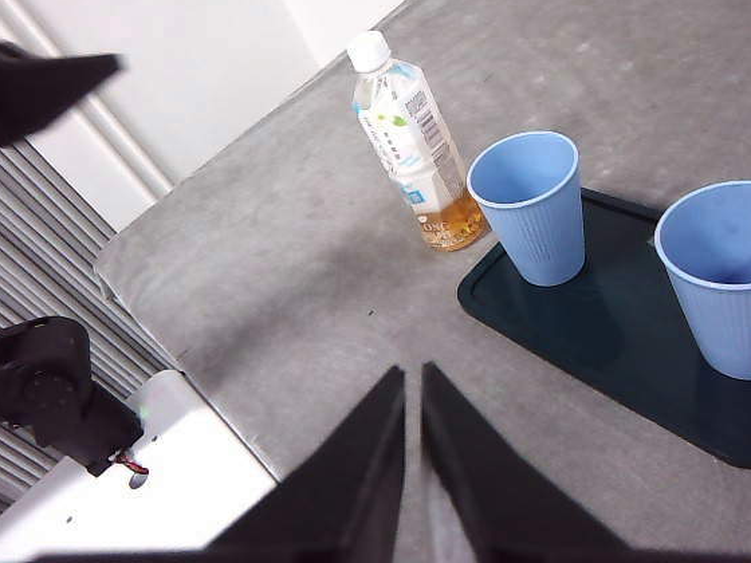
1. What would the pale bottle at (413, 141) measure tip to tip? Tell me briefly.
Probably 8.2in.
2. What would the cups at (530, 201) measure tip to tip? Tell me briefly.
Probably 4.8in.
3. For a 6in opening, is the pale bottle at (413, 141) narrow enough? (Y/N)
Y.
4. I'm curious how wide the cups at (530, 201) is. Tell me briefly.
3.0in, roughly.
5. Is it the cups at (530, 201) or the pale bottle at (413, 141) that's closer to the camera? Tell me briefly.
The cups is closer to the camera.
